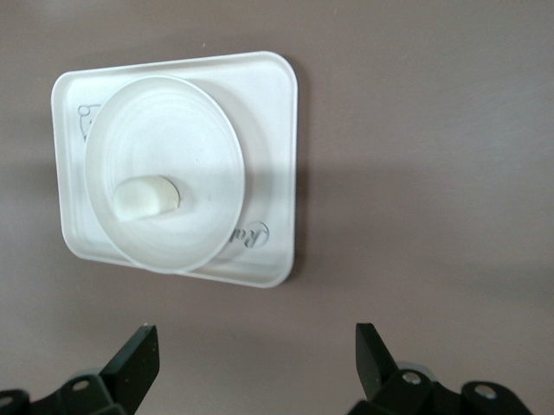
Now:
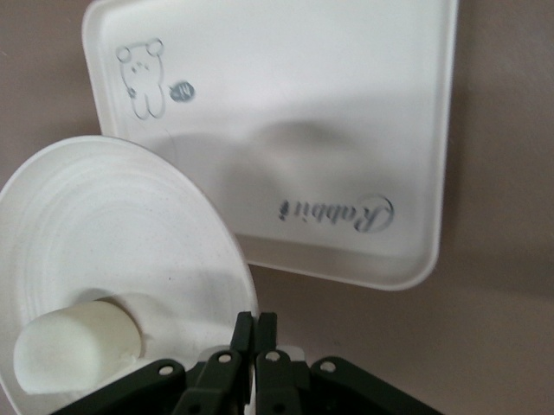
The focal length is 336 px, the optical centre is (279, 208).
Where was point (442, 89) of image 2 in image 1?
[293, 157]
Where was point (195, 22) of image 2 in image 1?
[142, 97]
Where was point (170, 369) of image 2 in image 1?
on the gripper
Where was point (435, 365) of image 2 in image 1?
[298, 344]
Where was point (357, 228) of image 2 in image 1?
[246, 245]
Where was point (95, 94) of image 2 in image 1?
[55, 137]
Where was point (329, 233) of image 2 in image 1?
[227, 248]
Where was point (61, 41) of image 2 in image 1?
[30, 93]
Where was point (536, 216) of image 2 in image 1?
[346, 236]
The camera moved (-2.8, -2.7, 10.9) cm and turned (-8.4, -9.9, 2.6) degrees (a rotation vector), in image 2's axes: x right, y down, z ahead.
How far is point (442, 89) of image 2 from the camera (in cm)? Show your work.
Same point in image 1: (293, 157)
Lens distortion: small
With the camera's turn undone = (293, 157) rotated by (8.4, 9.9, -2.6) degrees = (350, 101)
Parallax in x = 350 - 442 = -92 px
Pixels from centre = 350 - 279 = 71 px
Depth = (focal length * move right - pixels from centre * move ahead) / parallax = (336 * (-2.8) - 71 * 10.9) / (-92) = (-940.8 - 773.9) / (-92) = -1714.7 / (-92) = 18.6 cm
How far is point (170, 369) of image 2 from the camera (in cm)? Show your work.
Same point in image 1: it moves with the camera, so can't triangulate
Estimated depth ~ 10.9 cm
